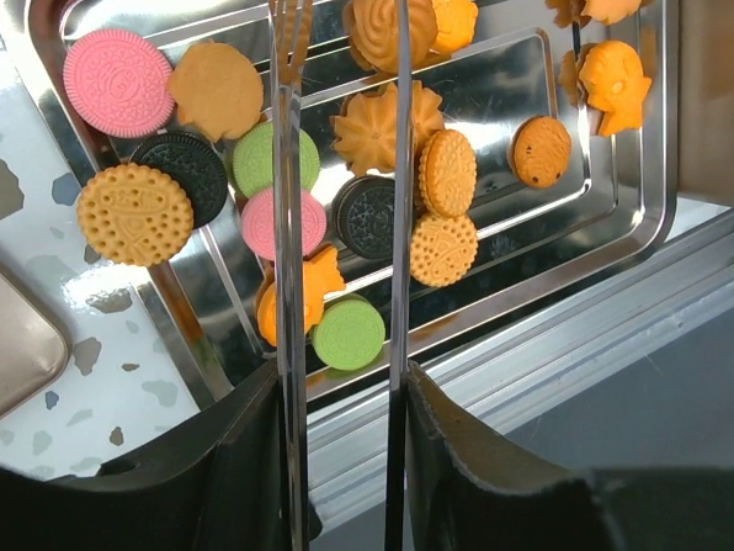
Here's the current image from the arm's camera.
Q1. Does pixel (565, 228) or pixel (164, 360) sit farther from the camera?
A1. pixel (565, 228)

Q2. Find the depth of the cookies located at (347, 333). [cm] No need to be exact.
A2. 29

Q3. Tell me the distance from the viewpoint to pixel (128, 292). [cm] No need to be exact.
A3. 25

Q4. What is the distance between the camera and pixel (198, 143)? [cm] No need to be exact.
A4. 22

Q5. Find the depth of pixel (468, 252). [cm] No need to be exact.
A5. 29

